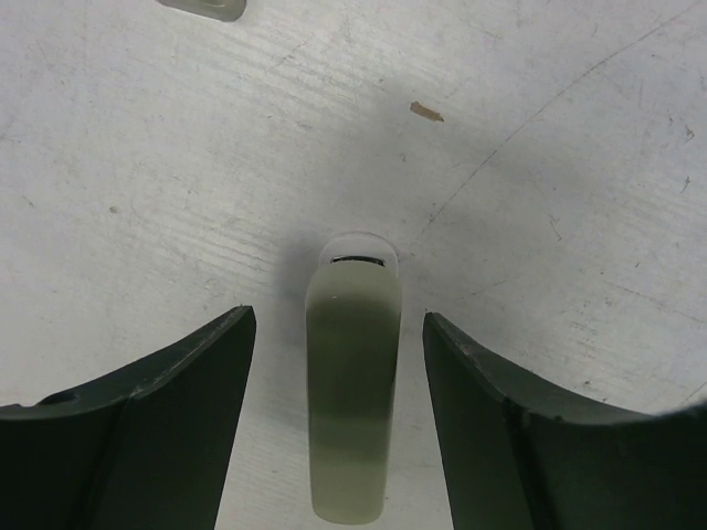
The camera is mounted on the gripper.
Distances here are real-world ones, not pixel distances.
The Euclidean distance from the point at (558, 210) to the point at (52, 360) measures 22.0 centimeters.
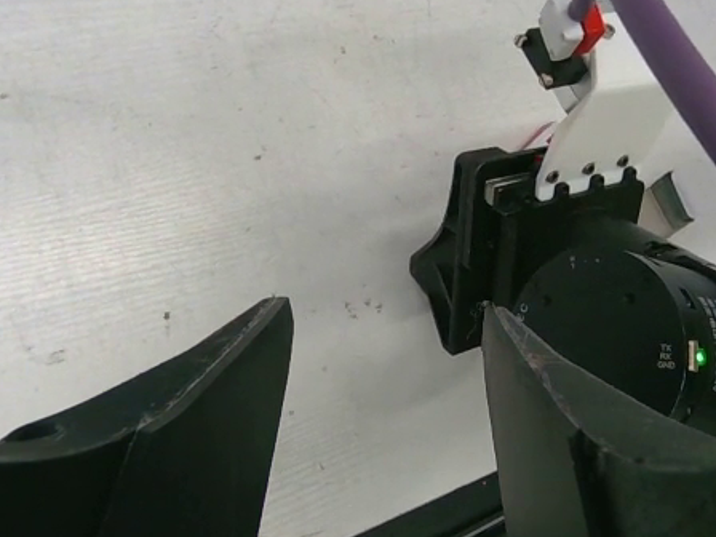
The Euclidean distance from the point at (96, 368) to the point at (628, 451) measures 29.5 centimeters.
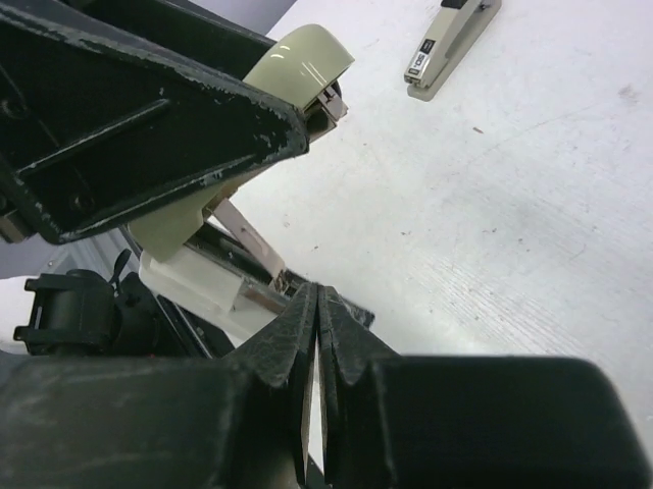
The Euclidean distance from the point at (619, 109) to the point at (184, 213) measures 39.9 centimeters.
